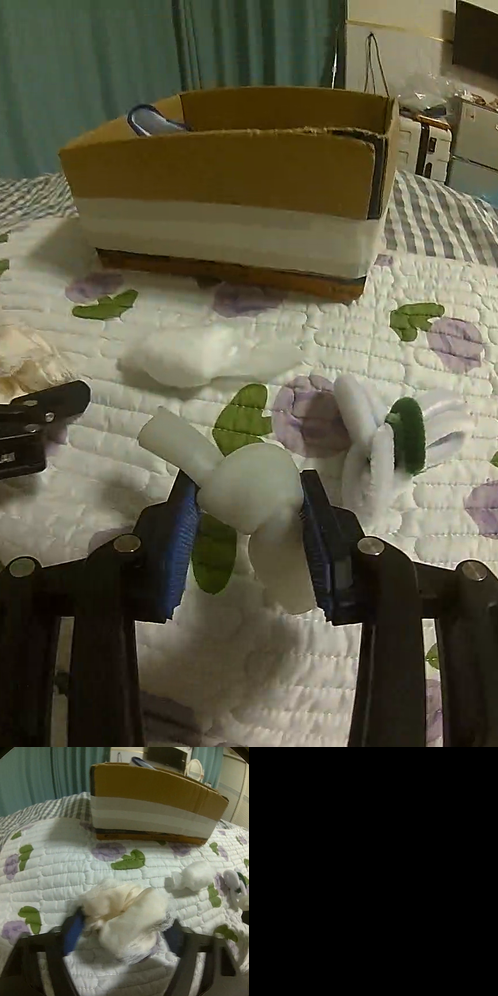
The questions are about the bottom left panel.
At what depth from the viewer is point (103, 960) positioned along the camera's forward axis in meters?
0.082

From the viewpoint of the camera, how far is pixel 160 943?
99 mm

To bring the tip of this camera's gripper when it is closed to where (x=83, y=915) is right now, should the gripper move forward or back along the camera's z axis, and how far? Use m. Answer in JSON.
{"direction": "back", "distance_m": 0.040}

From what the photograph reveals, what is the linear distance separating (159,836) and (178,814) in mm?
45

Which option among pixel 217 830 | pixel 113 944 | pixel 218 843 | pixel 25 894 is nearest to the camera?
pixel 113 944

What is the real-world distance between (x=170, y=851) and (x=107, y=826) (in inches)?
3.97

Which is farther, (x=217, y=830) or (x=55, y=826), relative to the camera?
(x=217, y=830)

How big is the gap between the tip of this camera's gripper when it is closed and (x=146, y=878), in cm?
4.3

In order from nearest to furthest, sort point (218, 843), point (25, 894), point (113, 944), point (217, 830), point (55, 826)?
point (113, 944), point (25, 894), point (55, 826), point (218, 843), point (217, 830)

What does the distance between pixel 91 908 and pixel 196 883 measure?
113 mm

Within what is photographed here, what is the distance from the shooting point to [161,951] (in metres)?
0.093

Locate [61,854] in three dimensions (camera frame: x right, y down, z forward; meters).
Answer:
(-0.080, -0.023, 0.133)

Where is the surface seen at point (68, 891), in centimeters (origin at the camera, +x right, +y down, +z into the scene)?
(-5.9, 2.1, 11.4)

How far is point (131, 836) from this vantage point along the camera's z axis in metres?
0.168

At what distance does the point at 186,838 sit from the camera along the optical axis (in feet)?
0.577

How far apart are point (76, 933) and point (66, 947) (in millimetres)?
18

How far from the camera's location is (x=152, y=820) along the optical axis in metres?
0.145

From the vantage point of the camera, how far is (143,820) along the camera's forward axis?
0.144 m

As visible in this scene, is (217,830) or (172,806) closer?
(172,806)

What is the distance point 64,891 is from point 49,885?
2.3cm

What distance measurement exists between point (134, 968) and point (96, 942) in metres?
0.045

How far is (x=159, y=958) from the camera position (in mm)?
88

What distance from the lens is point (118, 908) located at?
0.274 ft

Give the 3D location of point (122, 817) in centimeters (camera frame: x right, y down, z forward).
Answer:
(-0.2, -7.0, 14.0)

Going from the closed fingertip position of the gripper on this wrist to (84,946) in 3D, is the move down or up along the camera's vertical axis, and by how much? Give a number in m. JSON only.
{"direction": "down", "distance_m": 0.029}

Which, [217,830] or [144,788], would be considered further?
[217,830]

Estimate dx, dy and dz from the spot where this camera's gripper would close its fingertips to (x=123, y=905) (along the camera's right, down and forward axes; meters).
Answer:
(0.003, -0.015, -0.046)
